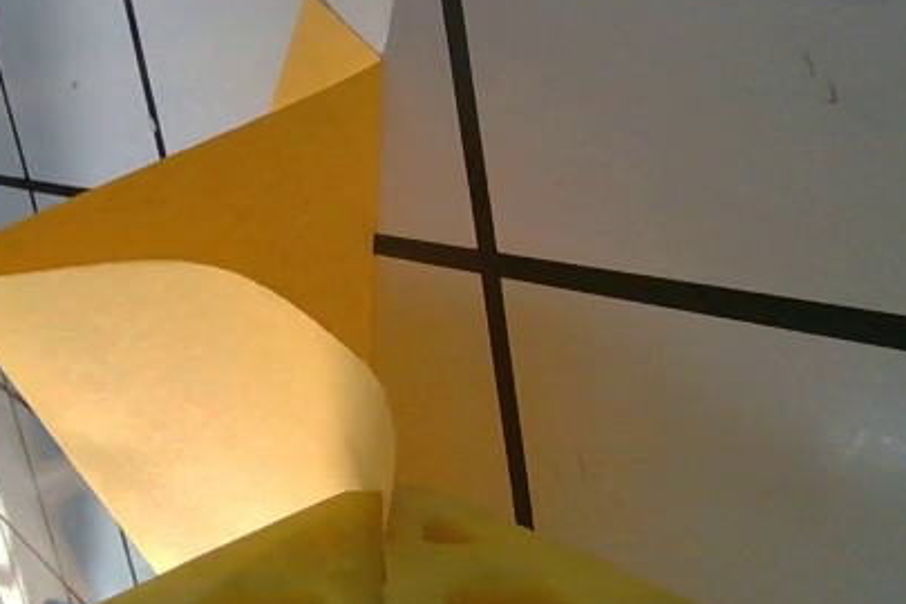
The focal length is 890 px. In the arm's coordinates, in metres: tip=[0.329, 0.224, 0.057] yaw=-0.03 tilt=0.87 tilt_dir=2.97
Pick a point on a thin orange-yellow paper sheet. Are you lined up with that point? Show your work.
Thin orange-yellow paper sheet: at (175, 316)
Going straight down, the gripper lands at: (632, 386)
Gap right in the picture ≈ -0.050 m
Gap up in the picture ≈ 0.006 m
Picture right, in the arm's axes = (cos(yaw), sin(yaw)) = (cos(-0.03), sin(-0.03)) = (1.000, -0.030)
Picture up, in the arm's axes = (-sin(yaw), cos(yaw)) = (0.030, 1.000)
Move = gap right * picture right + gap up * picture up = -0.050 * (1.000, -0.030) + 0.006 * (0.030, 1.000) = (-0.050, 0.007) m
Target = tip + move = (0.329, 0.224) + (-0.050, 0.007) = (0.279, 0.231) m
Length of the move = sqrt((-0.050)^2 + 0.007^2) = 0.050 m
Lined up (within 0.02 m)? 0.050 >= 0.02, so no
